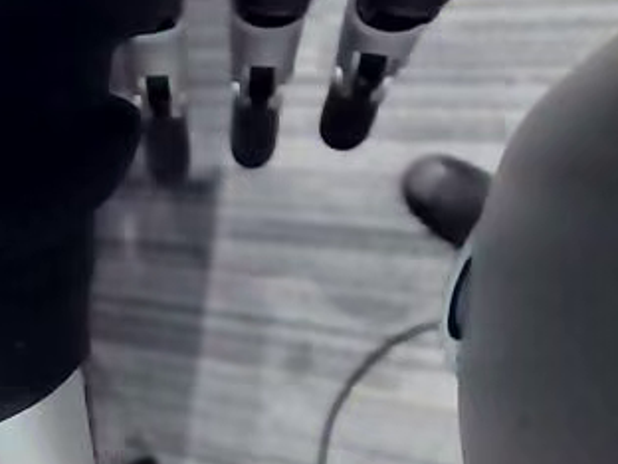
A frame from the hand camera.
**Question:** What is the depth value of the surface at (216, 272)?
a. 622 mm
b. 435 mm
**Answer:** a

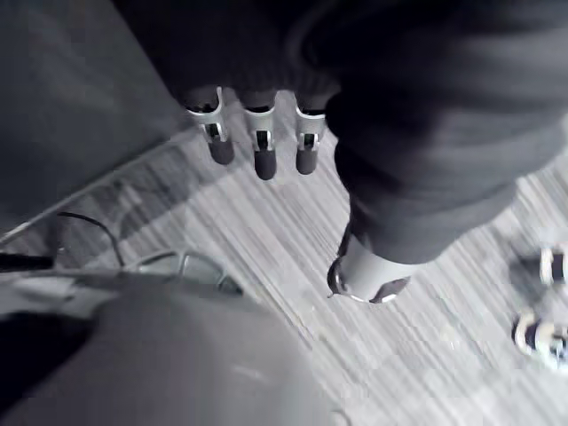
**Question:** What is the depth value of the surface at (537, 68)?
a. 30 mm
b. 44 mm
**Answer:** b

